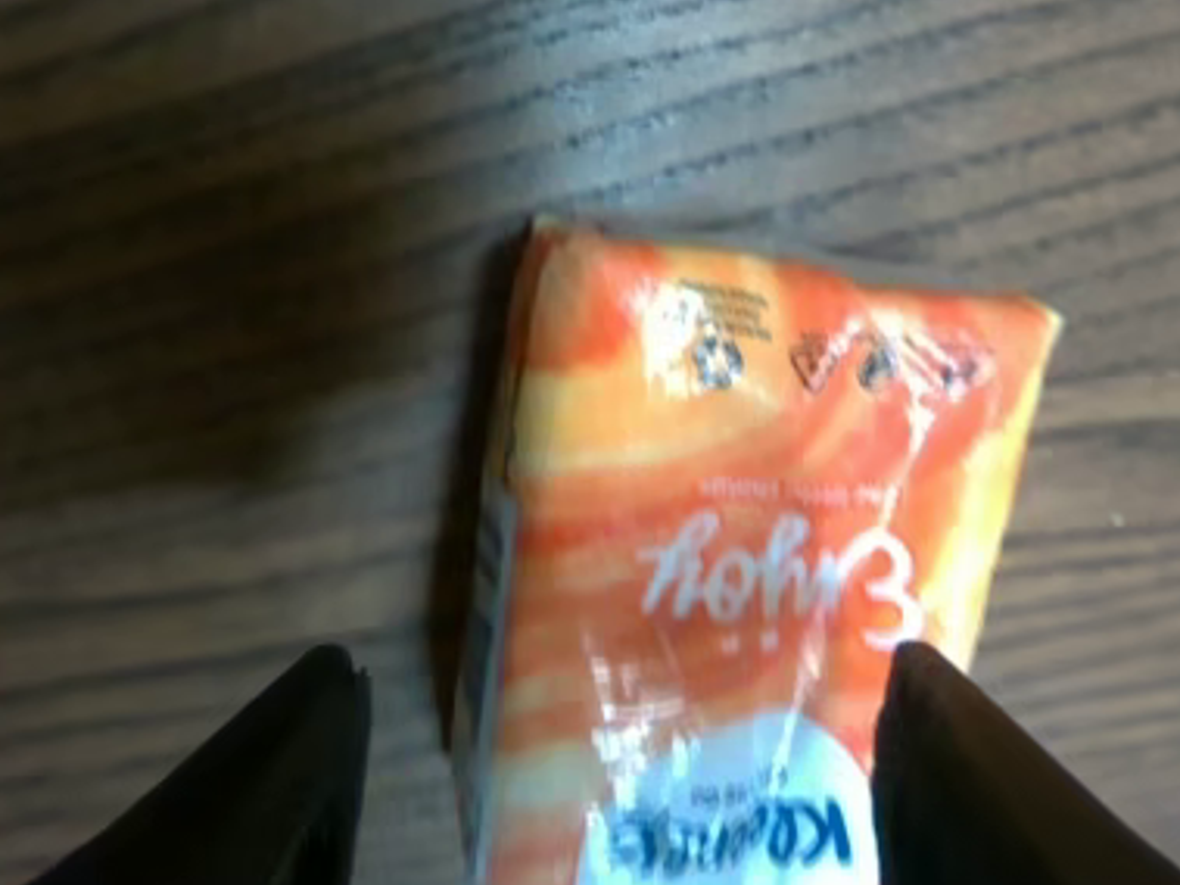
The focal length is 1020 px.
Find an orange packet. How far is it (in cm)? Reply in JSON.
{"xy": [767, 412], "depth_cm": 9.8}
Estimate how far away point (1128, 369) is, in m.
0.14
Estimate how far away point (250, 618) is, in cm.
12.2
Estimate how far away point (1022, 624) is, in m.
0.14
